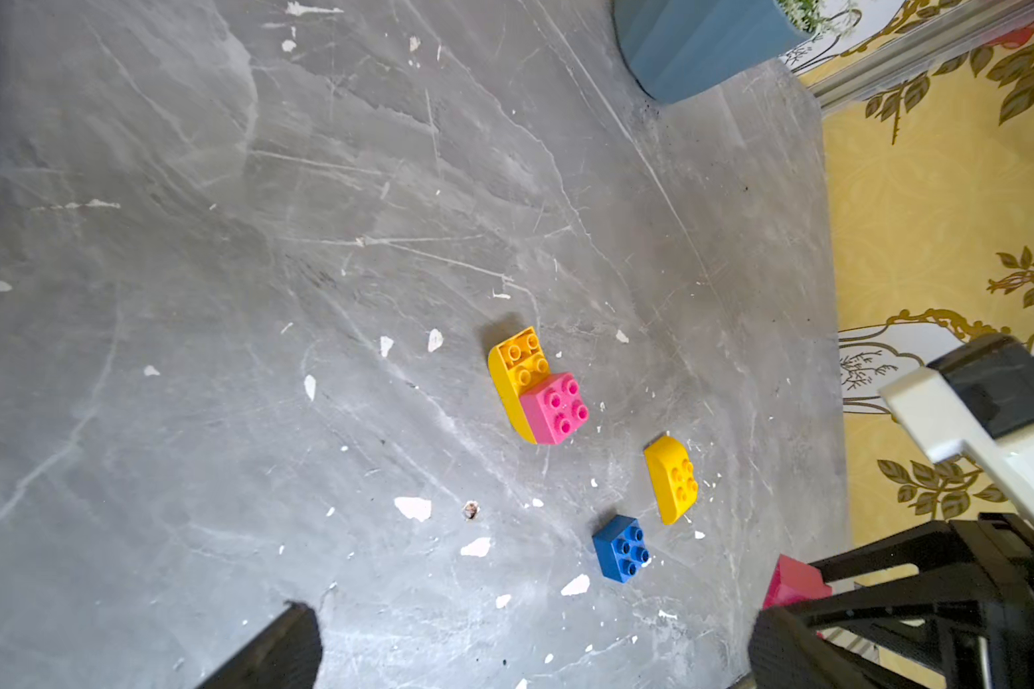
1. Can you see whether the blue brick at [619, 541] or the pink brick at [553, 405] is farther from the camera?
the blue brick
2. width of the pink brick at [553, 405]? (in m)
0.036 metres
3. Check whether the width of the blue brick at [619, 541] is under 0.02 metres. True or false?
false
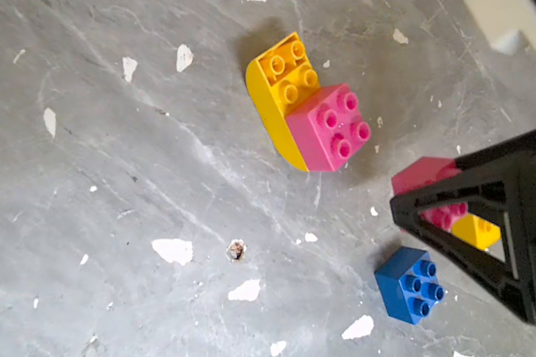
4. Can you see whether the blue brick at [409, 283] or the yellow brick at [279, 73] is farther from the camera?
the blue brick
